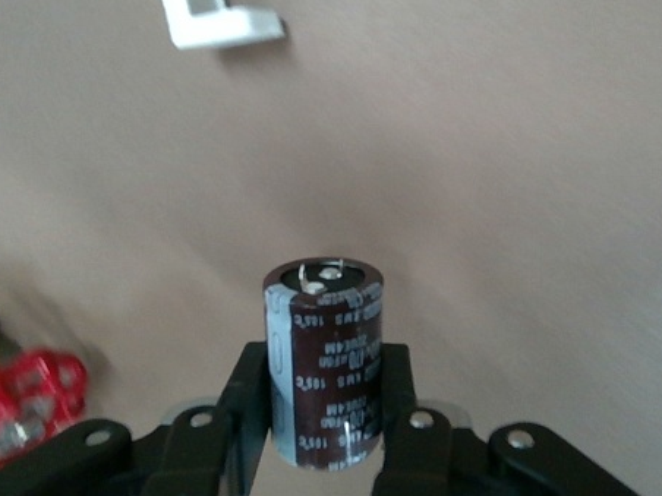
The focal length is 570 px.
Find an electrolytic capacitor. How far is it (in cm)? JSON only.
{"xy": [324, 359], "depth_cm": 13.3}
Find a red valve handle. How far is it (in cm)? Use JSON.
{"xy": [8, 419], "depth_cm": 18.2}
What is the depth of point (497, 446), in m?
0.108
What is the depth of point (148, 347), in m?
0.213
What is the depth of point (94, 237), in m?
0.209
